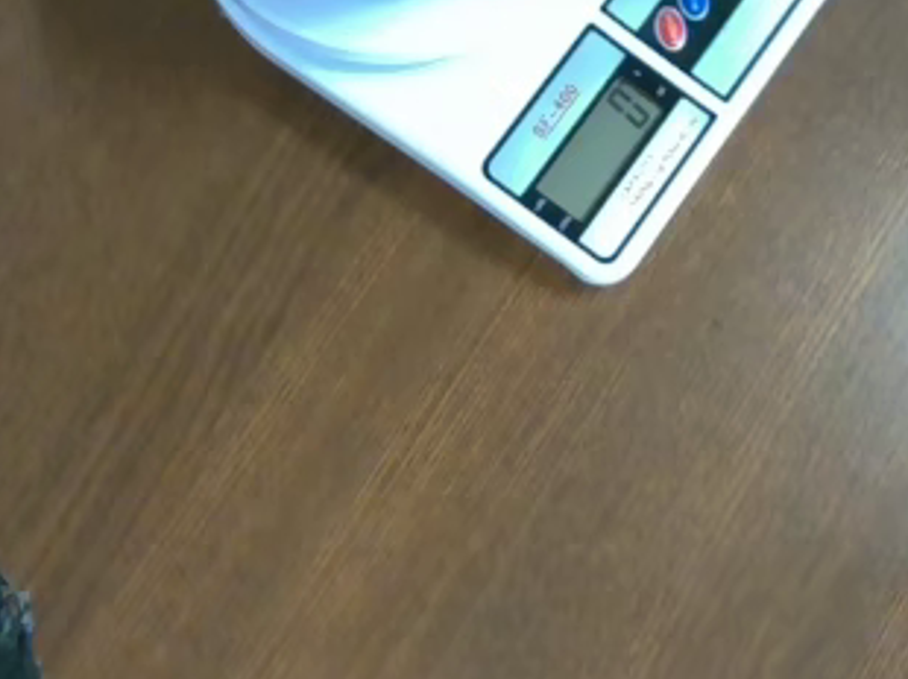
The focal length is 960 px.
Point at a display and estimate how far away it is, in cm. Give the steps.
Pixel: (610, 136)
Opposite edges: (559, 207), (640, 92)
Apparent size = √((640 - 559)² + (207 - 92)²) = 141 px
True size ≈ 5.0 cm
Distance = focal length · true size / apparent size = 960 · 5.0 / 141 = 34.0 cm
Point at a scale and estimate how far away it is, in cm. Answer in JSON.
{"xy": [557, 71], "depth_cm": 32.9}
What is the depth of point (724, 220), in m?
0.343
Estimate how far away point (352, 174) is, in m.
0.346
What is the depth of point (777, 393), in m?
0.331
